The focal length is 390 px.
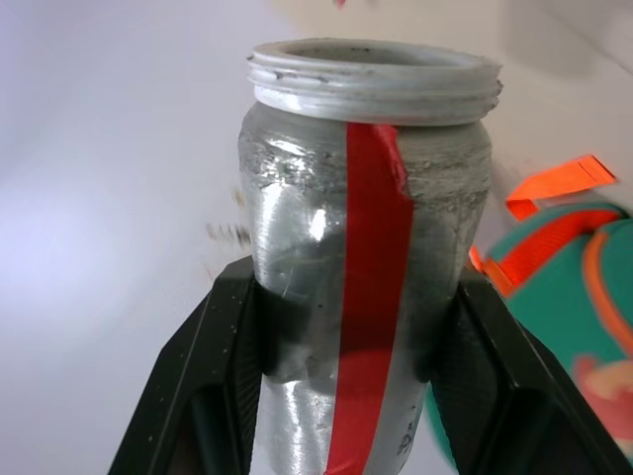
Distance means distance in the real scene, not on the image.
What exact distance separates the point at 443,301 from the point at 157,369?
0.051m

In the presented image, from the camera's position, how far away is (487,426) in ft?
0.206

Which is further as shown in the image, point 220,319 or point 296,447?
point 296,447

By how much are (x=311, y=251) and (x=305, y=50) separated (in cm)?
4.0

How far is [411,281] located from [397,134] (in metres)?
0.025

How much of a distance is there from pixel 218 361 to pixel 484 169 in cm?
5.4

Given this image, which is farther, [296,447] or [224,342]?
[296,447]

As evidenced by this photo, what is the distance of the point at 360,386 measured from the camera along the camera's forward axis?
77 mm

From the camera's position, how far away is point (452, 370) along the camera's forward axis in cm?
7.5

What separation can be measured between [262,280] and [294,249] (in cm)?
1.3

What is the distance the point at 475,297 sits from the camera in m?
0.073

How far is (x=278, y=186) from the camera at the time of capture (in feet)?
0.210

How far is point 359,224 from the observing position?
0.061 m

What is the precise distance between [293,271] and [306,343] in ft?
0.051

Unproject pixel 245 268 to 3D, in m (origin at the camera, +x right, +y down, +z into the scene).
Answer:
(-0.015, 0.006, 0.083)

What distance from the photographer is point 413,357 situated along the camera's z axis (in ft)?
0.251

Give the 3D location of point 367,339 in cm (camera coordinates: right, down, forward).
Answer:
(1.0, 1.8, 7.0)

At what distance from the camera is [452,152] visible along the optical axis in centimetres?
6.1

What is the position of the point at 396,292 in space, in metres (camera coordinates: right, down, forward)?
(0.014, 0.009, 0.066)

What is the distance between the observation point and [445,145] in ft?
0.198
